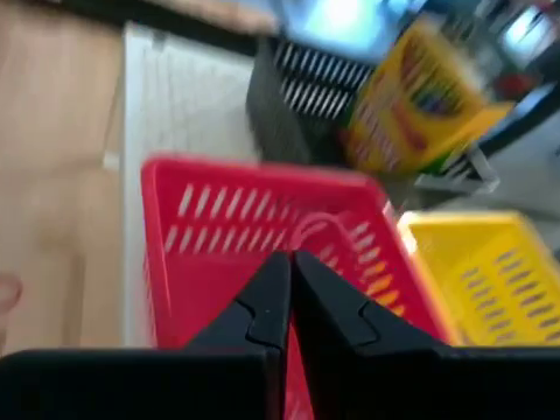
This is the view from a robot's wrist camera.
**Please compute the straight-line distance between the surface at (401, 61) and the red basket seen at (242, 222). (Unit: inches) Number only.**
5.9

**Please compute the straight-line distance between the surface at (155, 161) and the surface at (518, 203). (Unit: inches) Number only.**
109.1

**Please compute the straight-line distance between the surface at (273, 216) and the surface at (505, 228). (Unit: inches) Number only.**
6.1

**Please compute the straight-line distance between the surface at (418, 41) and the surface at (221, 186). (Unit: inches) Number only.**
6.2

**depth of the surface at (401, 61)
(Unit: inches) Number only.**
9.3

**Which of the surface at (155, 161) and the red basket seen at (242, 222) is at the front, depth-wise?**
surface at (155, 161)

